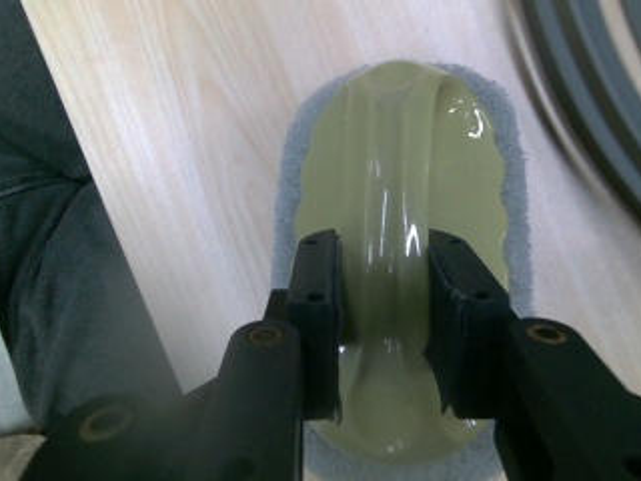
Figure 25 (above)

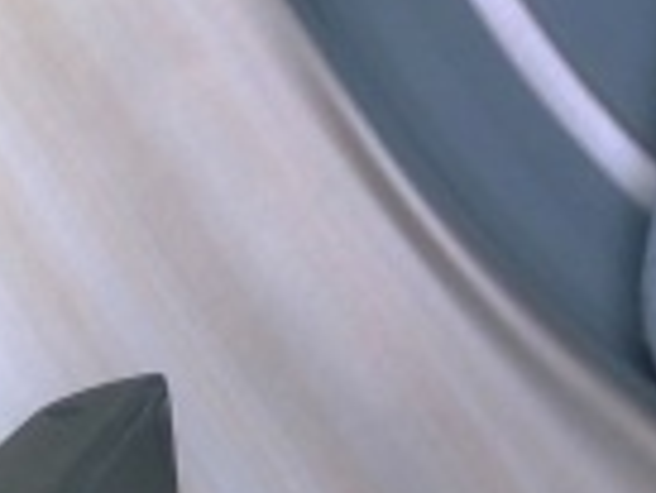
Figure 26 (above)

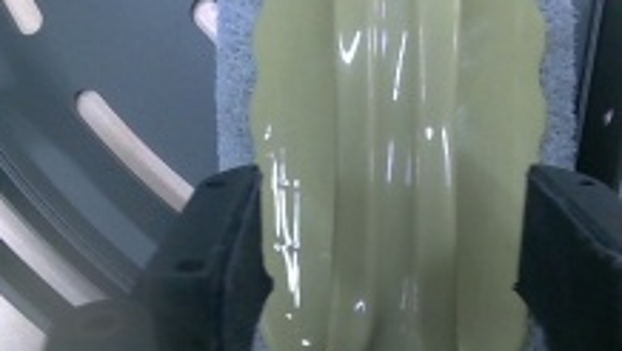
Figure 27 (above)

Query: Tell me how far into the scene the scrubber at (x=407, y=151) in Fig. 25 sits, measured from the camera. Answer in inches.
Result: Somewhere near 3.7 inches.
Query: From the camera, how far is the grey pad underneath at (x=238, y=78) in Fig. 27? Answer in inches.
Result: Looks like 5.6 inches.
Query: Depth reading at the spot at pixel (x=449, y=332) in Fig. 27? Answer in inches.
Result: Roughly 4.0 inches from the viewpoint.
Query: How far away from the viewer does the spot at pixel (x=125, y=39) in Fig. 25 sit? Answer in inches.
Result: Maybe 7.9 inches.
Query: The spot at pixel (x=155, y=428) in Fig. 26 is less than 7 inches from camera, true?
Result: Yes
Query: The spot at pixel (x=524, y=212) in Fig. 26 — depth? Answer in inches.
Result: That's 7.5 inches.
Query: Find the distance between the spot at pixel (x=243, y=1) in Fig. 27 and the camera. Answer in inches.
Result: Looks like 5.5 inches.
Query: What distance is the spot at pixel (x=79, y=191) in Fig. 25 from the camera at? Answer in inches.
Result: The depth is 13.1 inches.
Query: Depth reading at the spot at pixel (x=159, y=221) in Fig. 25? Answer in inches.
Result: 8.3 inches, roughly.
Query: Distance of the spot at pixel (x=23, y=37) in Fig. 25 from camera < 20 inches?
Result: Yes
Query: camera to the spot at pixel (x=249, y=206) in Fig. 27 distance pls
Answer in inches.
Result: 3.6 inches from the camera.
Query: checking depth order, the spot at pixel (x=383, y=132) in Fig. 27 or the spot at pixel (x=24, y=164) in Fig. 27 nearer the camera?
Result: The spot at pixel (x=383, y=132) in Fig. 27 sits closer.
